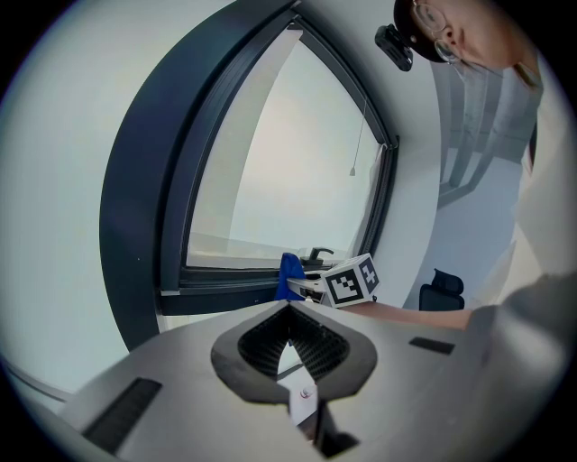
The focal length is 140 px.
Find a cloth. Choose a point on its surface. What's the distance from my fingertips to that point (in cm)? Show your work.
Where the fingertips would meet: pixel (296, 295), depth ≈ 11.0 cm
Cloth: pixel (290, 275), depth ≈ 32.2 cm
Forward = object depth - fingertip depth = 32.2 - 11.0 = 21.2 cm
Right of the fingertips ≈ 0.2 cm
Down from the fingertips ≈ 5.0 cm
Distance = √(forward² + right² + down²) = √(21.2² + 0.2² + 5.0²) = 21.8 cm
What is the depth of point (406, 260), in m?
0.56
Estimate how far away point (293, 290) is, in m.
0.30
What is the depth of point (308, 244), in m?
0.48
